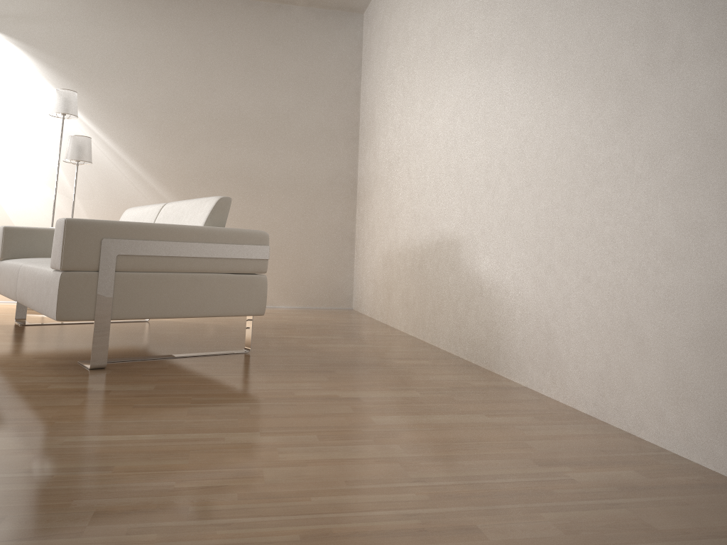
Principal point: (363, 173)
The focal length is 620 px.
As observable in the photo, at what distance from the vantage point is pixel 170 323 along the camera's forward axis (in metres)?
4.03

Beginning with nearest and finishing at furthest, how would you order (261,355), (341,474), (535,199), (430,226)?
(341,474) < (535,199) < (261,355) < (430,226)

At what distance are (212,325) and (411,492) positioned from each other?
2958mm

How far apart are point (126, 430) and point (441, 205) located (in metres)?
2.18

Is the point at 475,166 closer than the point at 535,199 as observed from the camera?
No

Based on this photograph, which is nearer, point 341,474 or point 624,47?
point 341,474

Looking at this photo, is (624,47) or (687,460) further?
(624,47)

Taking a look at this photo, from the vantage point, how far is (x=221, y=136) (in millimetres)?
5567

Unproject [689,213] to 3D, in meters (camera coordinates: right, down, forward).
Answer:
(0.83, 0.10, 1.59)

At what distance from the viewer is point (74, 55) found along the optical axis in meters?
5.38

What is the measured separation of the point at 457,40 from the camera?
11.1 feet

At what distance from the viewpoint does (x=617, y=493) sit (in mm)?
1291

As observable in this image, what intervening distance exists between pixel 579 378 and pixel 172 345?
198cm

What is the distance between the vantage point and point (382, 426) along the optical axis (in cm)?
174

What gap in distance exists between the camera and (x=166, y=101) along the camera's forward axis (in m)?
5.50

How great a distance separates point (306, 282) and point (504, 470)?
425 centimetres

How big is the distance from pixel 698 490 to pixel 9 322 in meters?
3.77

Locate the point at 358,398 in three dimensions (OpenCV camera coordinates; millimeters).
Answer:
(-18, 752, 2075)

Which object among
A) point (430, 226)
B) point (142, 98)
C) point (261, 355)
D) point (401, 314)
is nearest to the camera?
point (261, 355)

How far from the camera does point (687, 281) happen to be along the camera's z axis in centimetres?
158

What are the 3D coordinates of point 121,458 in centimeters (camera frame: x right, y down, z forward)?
(-55, 64, 140)

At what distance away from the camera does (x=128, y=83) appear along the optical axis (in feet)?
17.9

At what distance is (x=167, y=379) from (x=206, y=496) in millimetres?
1161
